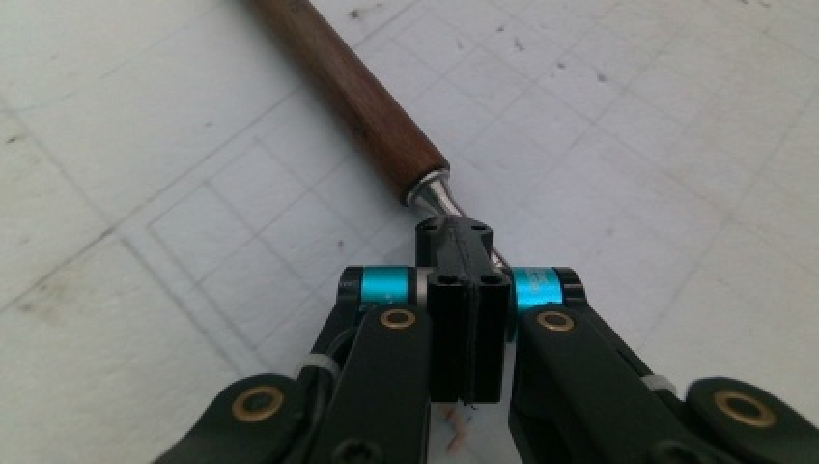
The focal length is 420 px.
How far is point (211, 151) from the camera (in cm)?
12.5
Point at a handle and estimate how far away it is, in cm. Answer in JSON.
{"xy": [348, 95], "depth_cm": 12.0}
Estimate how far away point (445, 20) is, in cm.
15.0
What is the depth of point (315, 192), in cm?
12.1
